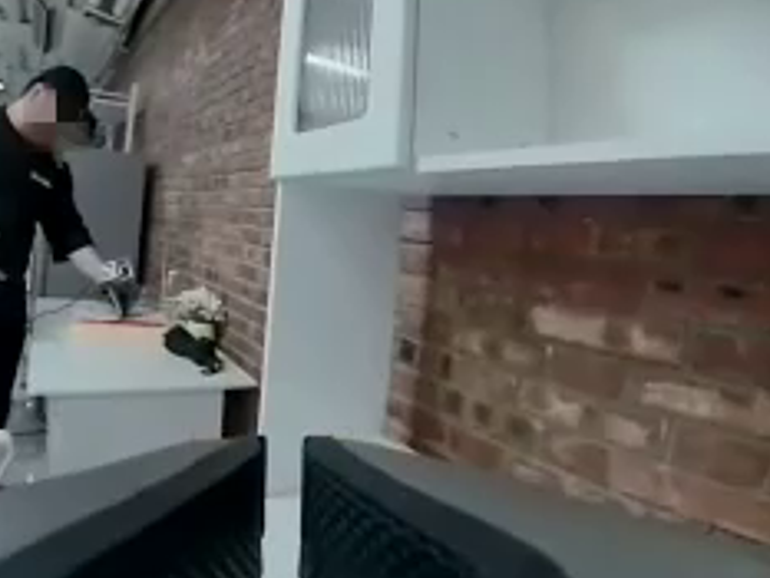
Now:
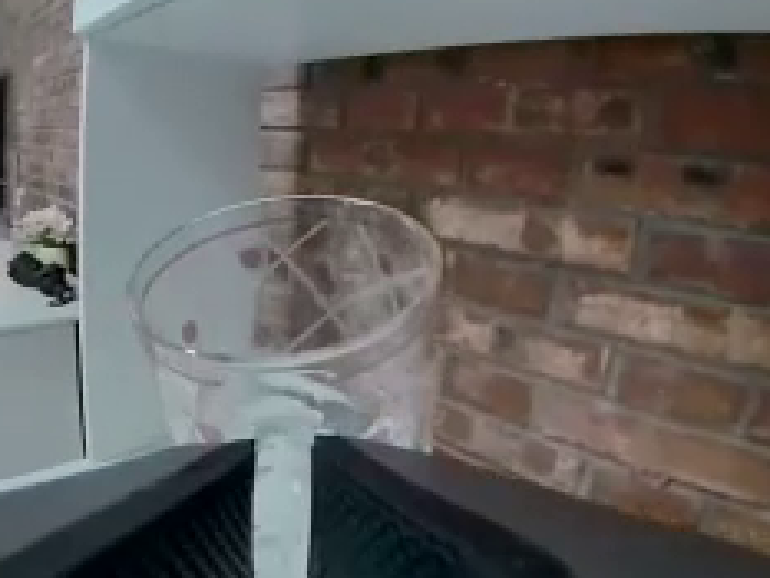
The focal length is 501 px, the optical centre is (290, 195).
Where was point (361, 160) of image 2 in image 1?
[480, 272]
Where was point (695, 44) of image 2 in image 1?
[725, 199]
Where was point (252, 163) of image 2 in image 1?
[393, 268]
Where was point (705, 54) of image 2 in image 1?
[733, 203]
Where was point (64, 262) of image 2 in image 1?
[212, 337]
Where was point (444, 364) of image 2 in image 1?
[542, 435]
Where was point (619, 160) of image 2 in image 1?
[673, 280]
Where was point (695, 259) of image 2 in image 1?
[729, 354]
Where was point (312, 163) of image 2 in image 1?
[440, 271]
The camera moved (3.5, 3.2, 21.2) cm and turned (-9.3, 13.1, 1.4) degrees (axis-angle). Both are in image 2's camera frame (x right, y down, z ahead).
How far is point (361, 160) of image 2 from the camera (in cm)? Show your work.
In image 1: (480, 272)
Lens distortion: too large to triangulate
Depth ≈ 62.5 cm
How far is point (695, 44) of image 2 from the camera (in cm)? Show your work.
In image 1: (725, 199)
Lens distortion: too large to triangulate
Depth ≈ 34.8 cm
